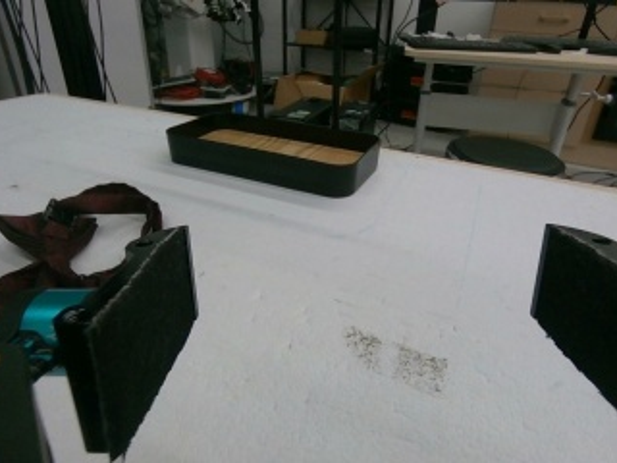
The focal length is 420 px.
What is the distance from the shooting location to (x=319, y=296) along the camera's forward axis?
0.244 metres

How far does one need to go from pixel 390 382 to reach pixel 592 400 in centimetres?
9.1

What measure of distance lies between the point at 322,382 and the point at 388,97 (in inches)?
110.80

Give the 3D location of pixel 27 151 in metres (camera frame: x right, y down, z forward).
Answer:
(-0.290, -0.083, 0.439)

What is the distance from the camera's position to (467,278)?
262mm

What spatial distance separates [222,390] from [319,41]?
3.190 metres

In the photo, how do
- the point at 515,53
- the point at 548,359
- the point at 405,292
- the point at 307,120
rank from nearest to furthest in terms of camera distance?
the point at 548,359, the point at 405,292, the point at 515,53, the point at 307,120

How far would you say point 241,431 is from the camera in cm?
16.8

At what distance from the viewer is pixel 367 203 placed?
35.0 centimetres

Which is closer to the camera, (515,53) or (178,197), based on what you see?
(178,197)

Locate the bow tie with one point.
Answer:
[56,240]

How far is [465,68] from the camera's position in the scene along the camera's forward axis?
2.404m

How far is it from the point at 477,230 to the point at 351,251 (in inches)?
4.11

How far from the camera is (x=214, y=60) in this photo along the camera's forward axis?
11.057 feet

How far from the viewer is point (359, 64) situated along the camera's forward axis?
10.241ft

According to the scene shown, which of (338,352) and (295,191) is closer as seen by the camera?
(338,352)

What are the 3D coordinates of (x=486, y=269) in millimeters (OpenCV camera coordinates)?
(117, 25, 271)

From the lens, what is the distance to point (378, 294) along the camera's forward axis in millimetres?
246
